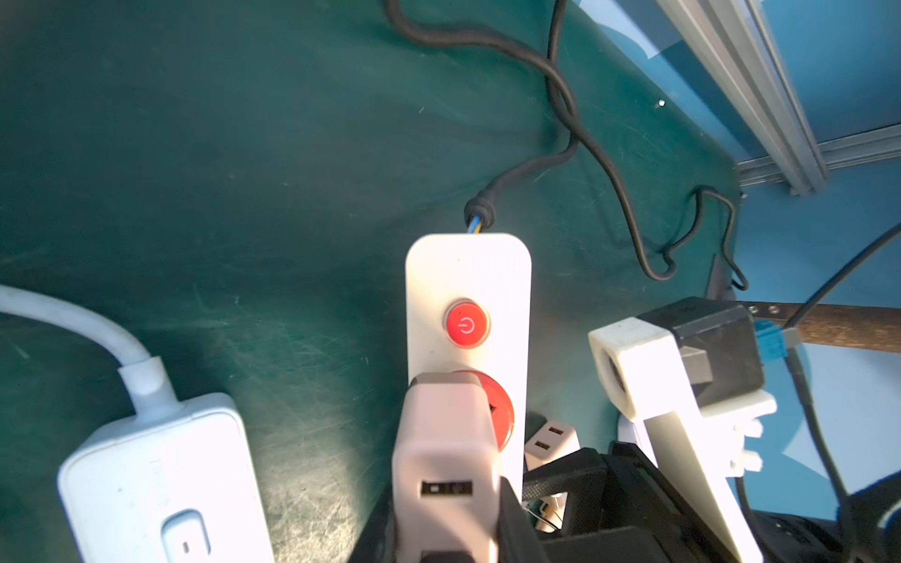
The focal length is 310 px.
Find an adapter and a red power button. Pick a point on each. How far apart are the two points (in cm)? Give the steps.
Adapter: pixel (446, 458), depth ≈ 6.7 cm
Red power button: pixel (465, 324), depth ≈ 10.4 cm
Gap in the image plane ≈ 2.5 cm
Depth gap = 10.4 - 6.7 = 3.7 cm
Distance = sqrt(gap in the image plane^2 + depth gap^2) = sqrt(2.5^2 + 3.7^2) = 4.5 cm
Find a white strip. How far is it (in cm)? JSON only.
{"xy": [160, 486], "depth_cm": 9.8}
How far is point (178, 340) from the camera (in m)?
0.12
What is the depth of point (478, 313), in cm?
10.3
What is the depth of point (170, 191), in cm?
11.5
